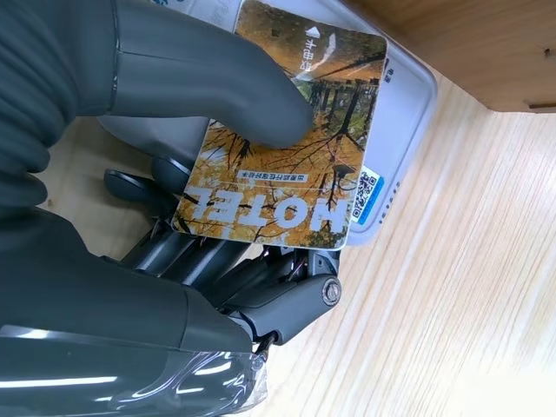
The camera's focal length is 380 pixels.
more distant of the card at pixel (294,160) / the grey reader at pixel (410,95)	The grey reader
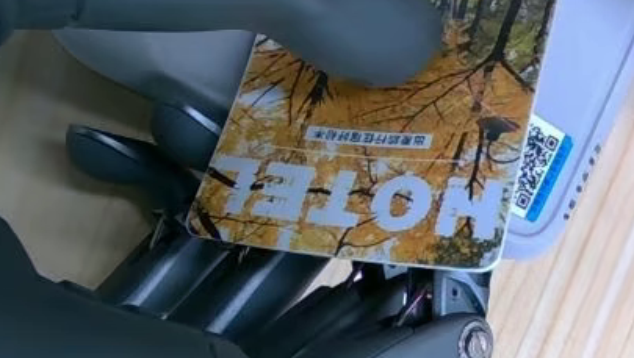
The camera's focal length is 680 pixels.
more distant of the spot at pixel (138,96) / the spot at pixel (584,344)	The spot at pixel (584,344)
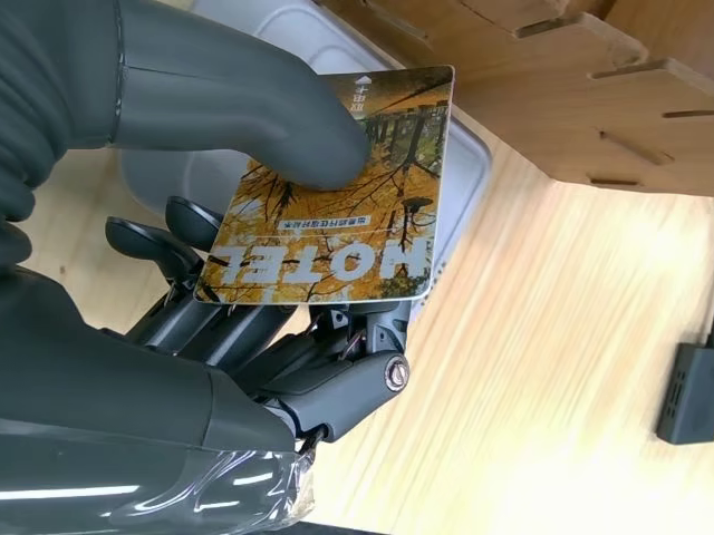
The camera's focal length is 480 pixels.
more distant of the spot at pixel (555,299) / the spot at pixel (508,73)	The spot at pixel (555,299)
